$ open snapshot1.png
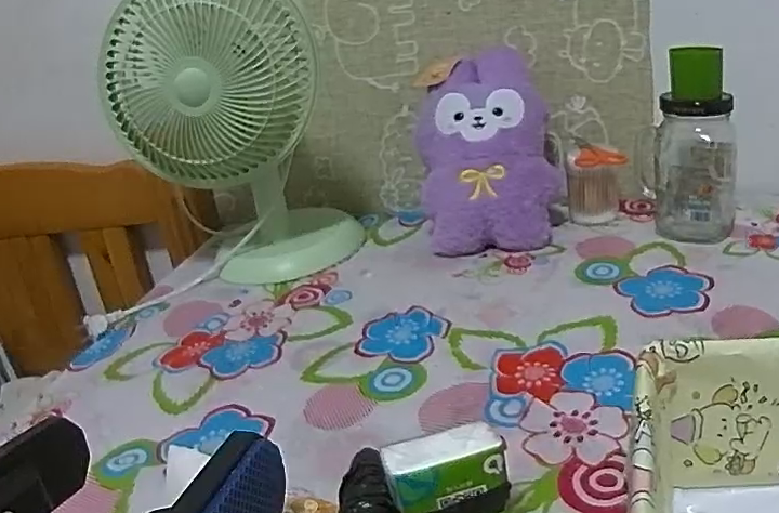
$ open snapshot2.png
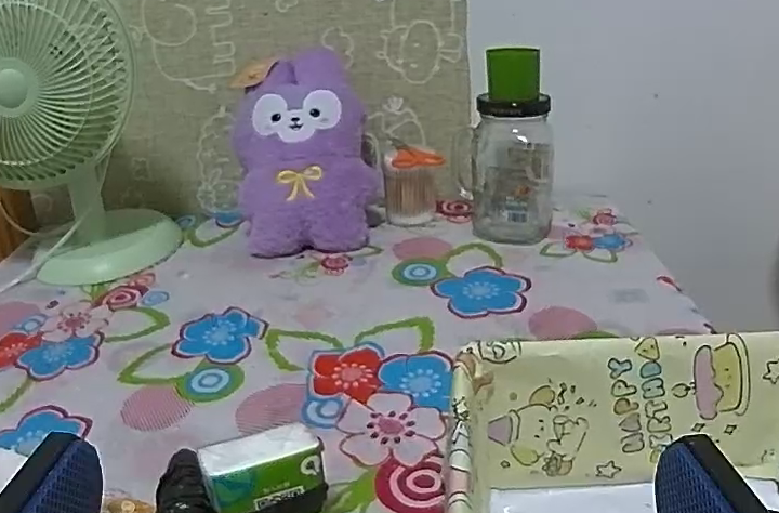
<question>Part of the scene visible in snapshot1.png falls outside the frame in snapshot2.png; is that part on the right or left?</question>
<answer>left</answer>
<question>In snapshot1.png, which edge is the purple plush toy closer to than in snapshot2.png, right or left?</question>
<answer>right</answer>
